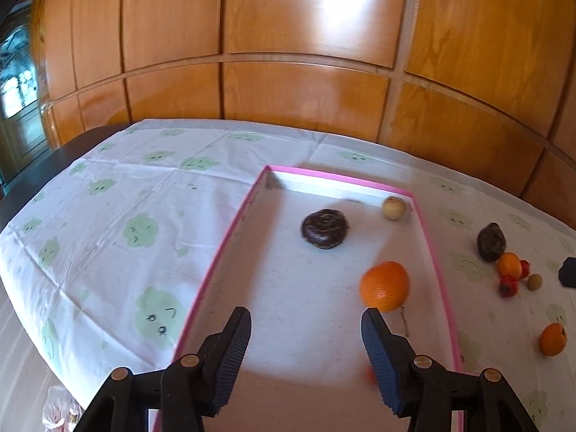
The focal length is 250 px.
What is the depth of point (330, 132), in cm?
49.7
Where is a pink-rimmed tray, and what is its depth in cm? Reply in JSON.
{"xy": [209, 276], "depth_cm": 17.2}
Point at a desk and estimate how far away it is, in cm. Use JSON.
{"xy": [104, 214], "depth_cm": 25.7}
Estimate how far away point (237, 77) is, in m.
0.45
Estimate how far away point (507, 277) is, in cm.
22.1
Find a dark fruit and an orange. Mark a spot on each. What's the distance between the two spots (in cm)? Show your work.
Dark fruit: pixel (326, 229), depth ≈ 22.5 cm
Orange: pixel (384, 286), depth ≈ 17.5 cm
Difference across the image ≈ 6.0 cm
Depth difference = 22.5 - 17.5 = 5.0 cm
Distance = √(difference across the image² + depth difference²) = √(6.0² + 5.0²) = 7.8 cm
